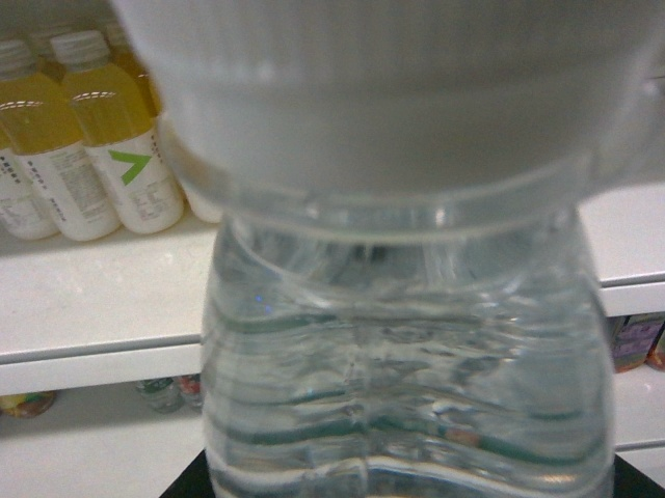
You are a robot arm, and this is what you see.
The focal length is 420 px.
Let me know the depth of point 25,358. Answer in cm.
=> approximately 32.9 centimetres
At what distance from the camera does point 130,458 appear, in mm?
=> approximately 573 millimetres
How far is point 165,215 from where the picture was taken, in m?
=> approximately 0.423 metres
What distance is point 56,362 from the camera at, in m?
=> approximately 0.320 metres
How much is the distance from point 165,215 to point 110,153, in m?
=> approximately 0.078 metres
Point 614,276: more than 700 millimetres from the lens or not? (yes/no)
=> no
